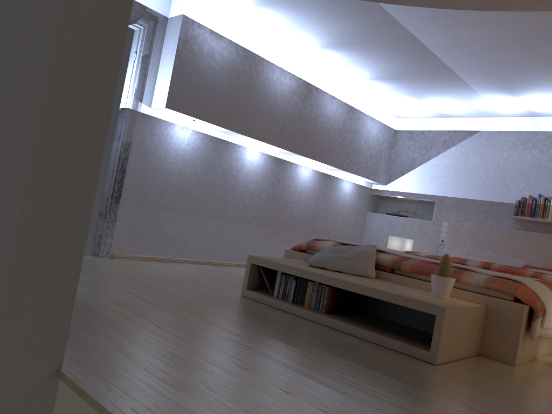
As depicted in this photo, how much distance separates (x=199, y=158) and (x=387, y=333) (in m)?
2.70

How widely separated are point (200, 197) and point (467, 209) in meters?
3.49

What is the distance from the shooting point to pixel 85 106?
58.9 inches

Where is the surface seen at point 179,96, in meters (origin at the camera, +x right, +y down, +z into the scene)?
(-0.86, -0.98, 4.23)

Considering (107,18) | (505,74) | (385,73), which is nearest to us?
(107,18)

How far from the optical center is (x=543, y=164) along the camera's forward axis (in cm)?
564

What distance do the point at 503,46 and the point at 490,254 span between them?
8.81ft

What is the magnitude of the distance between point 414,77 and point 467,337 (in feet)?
10.7

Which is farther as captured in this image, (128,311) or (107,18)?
(128,311)

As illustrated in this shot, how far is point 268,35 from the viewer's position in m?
4.75

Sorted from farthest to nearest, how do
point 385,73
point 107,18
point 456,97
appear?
point 456,97
point 385,73
point 107,18

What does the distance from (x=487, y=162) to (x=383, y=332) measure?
408cm

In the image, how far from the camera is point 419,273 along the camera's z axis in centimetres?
338

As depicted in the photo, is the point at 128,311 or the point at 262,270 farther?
the point at 262,270

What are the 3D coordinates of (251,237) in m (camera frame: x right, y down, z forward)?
(-0.28, 0.34, 5.41)

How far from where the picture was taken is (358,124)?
6294 millimetres

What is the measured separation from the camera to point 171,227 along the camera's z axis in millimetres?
4599

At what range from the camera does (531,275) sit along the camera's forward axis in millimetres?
4543

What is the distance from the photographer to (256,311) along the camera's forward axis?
302cm

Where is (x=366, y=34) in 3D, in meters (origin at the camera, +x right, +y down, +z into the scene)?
(0.81, -1.55, 4.30)

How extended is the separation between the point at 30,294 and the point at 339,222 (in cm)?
544

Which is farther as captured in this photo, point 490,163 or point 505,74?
point 490,163

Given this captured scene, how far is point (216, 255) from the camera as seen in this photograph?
16.6ft
